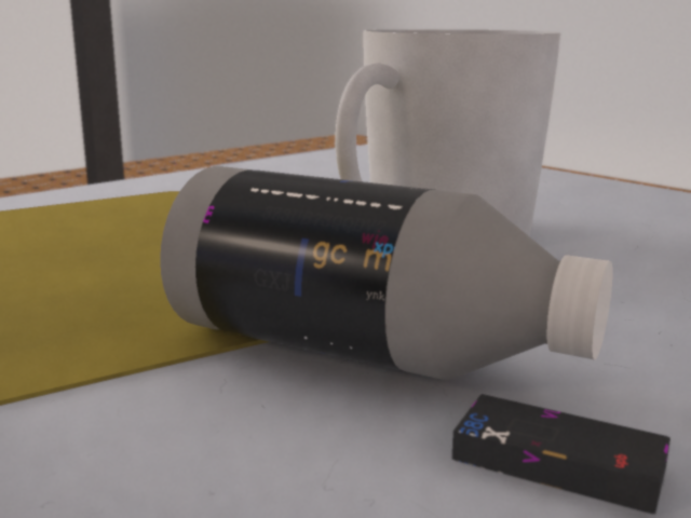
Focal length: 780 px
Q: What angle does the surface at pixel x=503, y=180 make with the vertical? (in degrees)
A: 5
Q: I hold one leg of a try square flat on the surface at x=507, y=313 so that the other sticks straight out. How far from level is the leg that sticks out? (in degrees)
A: 2
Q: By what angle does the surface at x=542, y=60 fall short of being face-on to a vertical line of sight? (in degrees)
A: 88
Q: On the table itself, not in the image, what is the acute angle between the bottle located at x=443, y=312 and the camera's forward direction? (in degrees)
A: 63
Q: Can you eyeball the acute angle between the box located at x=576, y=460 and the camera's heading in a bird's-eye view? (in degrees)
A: 63
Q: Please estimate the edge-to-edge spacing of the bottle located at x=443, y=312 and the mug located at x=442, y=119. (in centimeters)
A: 6.2
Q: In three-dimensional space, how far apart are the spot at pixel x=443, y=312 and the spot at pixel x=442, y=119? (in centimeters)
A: 16.4
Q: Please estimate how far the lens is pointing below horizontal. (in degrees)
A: 18
